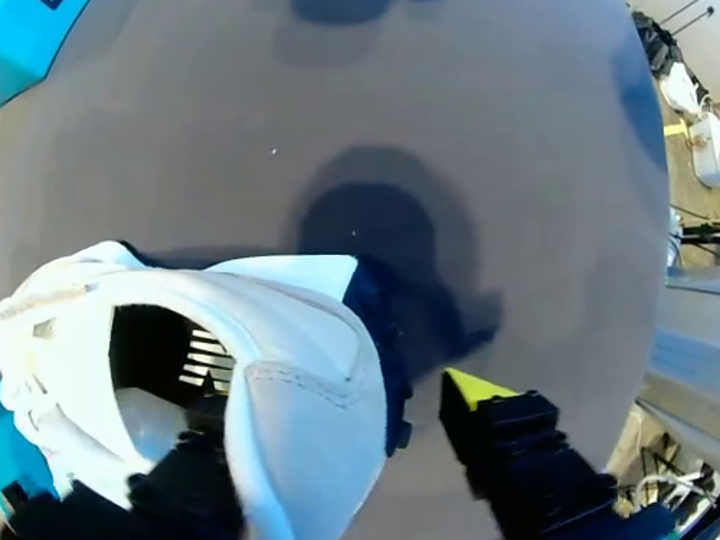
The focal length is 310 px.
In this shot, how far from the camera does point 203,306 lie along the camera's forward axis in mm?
71

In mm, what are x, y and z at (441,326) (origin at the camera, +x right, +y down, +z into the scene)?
(43, 30, 157)

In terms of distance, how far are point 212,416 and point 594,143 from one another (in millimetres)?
248

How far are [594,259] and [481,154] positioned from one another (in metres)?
0.102

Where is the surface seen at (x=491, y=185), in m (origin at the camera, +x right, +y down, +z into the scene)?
(0.072, -0.046, 0.152)

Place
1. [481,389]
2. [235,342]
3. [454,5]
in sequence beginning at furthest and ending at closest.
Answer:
[454,5], [481,389], [235,342]

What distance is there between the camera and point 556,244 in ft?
0.504

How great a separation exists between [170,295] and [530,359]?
18.4 cm

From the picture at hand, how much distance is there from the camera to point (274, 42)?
0.477ft

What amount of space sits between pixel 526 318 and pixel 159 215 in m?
0.226

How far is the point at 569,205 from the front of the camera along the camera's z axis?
0.499ft

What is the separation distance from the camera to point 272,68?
147mm

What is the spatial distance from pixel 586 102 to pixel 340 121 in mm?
175

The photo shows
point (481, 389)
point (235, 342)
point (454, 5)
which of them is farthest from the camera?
point (454, 5)

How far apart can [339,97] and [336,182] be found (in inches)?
1.97

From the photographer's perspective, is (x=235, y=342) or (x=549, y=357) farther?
(x=549, y=357)

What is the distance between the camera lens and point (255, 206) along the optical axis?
0.501 ft

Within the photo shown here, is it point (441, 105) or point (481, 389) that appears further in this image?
point (441, 105)

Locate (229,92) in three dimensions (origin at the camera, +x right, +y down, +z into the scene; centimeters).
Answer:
(-8.0, -10.4, 14.8)

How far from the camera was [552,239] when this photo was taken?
0.153 m

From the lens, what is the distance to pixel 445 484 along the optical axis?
165 millimetres

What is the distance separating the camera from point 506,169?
0.151 m
